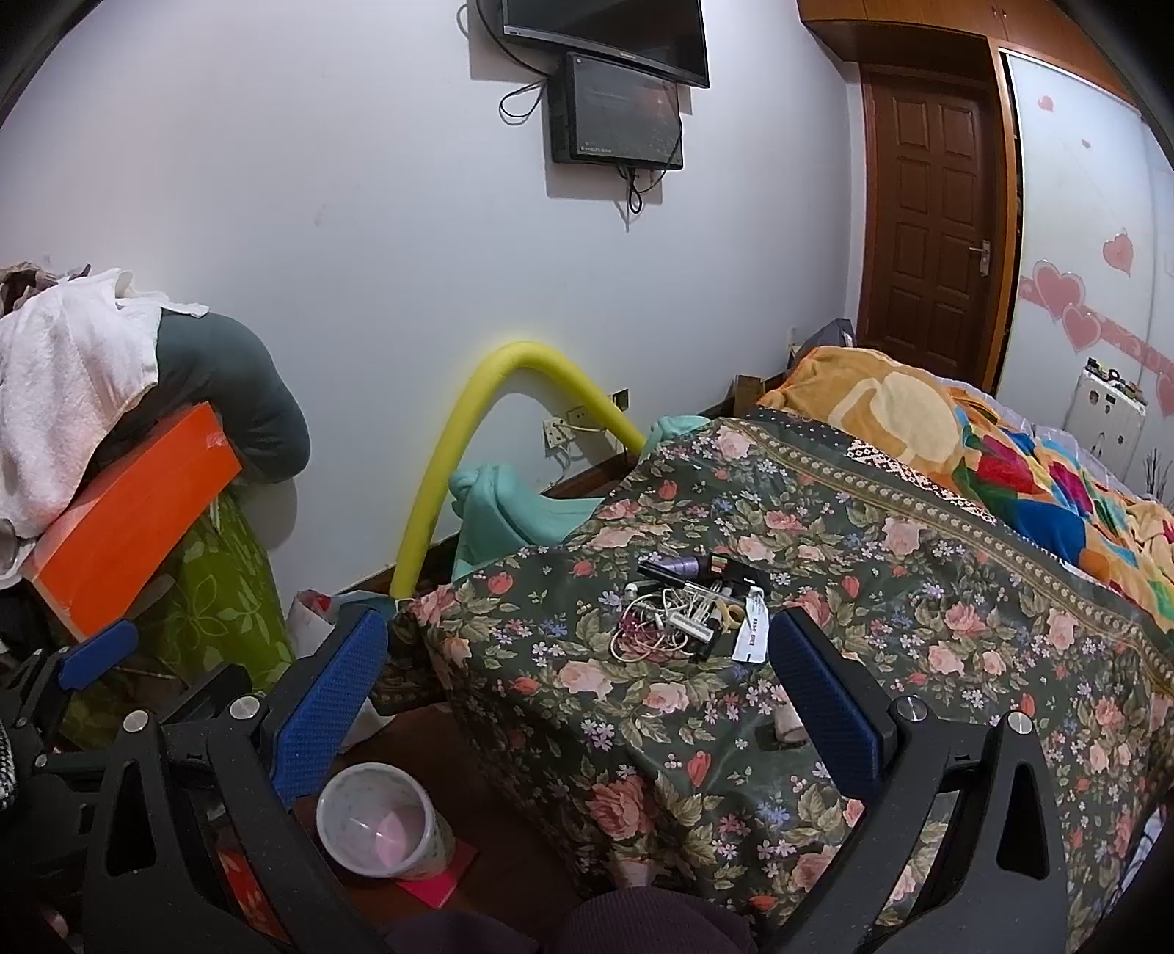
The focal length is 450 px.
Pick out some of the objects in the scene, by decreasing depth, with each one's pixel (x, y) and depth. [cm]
- yellow foam tube: [468, 412], 99.8 cm
- teal cloth: [500, 515], 90.5 cm
- black electronic box: [601, 111], 80.2 cm
- white plastic bucket: [374, 820], 57.9 cm
- white cable: [667, 639], 37.6 cm

